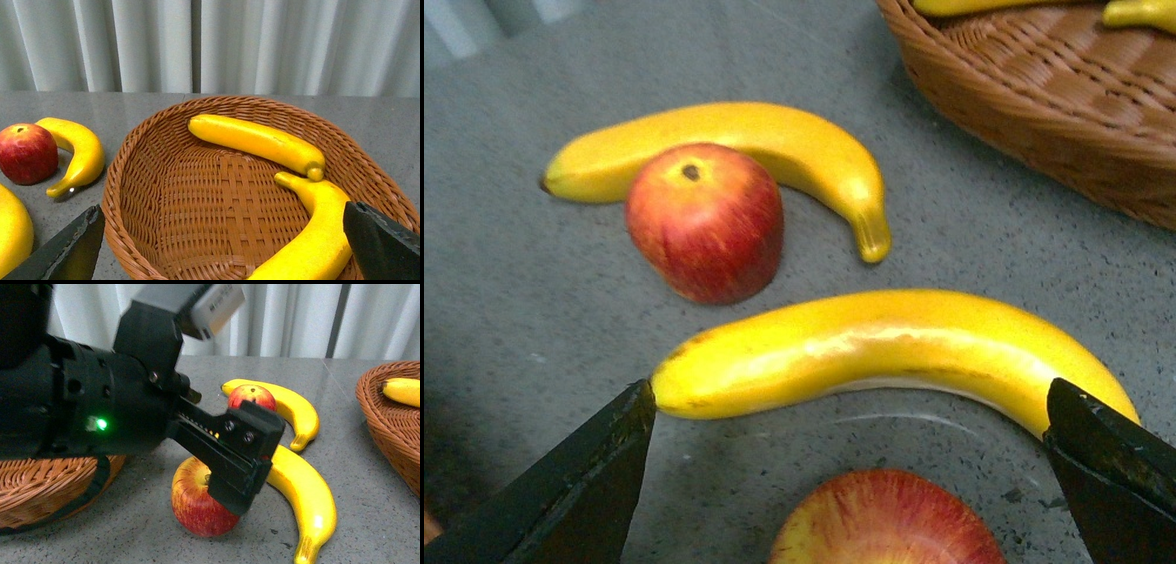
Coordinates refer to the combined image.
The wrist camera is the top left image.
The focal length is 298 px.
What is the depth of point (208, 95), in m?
0.643
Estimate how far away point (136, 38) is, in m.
0.606
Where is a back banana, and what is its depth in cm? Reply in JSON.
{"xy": [254, 140], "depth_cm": 37.1}
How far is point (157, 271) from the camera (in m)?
0.180
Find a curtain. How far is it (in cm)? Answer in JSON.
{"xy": [175, 22], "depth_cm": 57.3}
